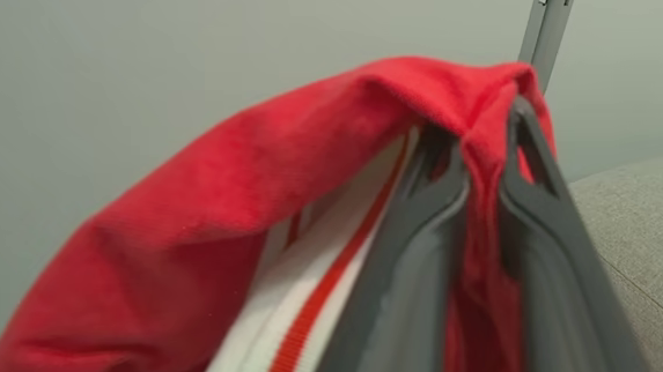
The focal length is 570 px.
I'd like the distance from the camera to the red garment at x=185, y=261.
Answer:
Approximately 3.9 inches.
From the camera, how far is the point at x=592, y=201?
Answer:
It's roughly 21.1 inches from the lens.
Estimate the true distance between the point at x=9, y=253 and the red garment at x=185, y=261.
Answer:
That's roughly 23.9 inches.
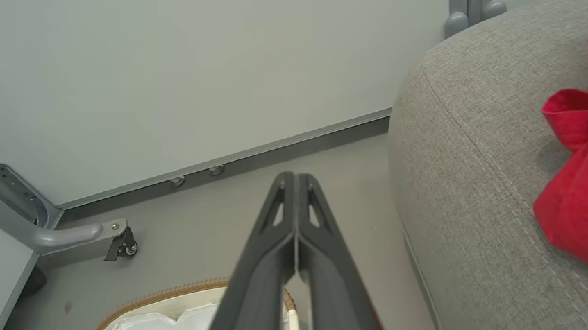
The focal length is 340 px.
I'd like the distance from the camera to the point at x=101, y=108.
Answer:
Approximately 25.1 inches.
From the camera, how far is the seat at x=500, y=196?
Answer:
It's roughly 8.8 inches from the lens.
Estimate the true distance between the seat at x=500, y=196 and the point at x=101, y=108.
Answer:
That's roughly 26.3 inches.
